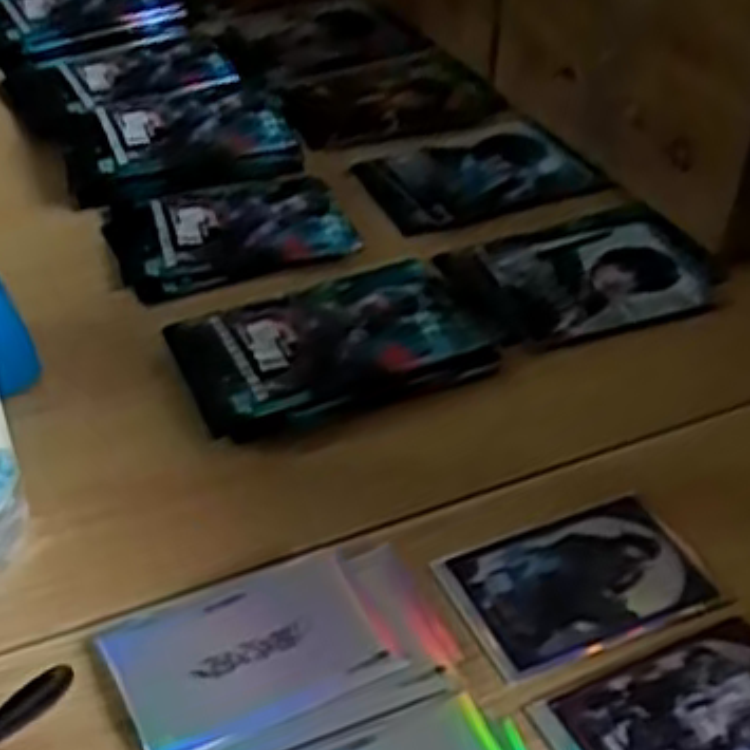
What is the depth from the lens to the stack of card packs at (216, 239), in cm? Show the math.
Edge pixels: (115, 262), (340, 208)
True size parallel to the image plane ≈ 11.8 cm
Size in pixels = sqrt((340 - 115)^2 + (262 - 208)^2) = 231 px
Focal length ≈ 1220 px
Distance = focal length * true size / size in pixels = 1220 * 11.8 / 231 = 62.3 cm
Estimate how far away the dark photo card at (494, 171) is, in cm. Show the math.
Edge pixels: (352, 167), (604, 184)
True size parallel to the image plane ≈ 13.9 cm
Size in pixels = sqrt((604 - 352)^2 + (184 - 167)^2) = 253 px
Distance = focal length * true size / size in pixels = 1220 * 13.9 / 253 = 67.0 cm
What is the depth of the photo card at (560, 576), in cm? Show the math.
Edge pixels: (470, 629), (687, 548)
True size parallel to the image plane ≈ 8.7 cm
Size in pixels = sqrt((687 - 470)^2 + (629 - 548)^2) = 232 px
Distance = focal length * true size / size in pixels = 1220 * 8.7 / 232 = 45.8 cm
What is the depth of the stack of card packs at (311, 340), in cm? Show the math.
Edge pixels: (187, 389), (468, 308)
True size parallel to the image plane ≈ 13.2 cm
Size in pixels = sqrt((468 - 187)^2 + (389 - 308)^2) = 292 px
Distance = focal length * true size / size in pixels = 1220 * 13.2 / 292 = 55.2 cm
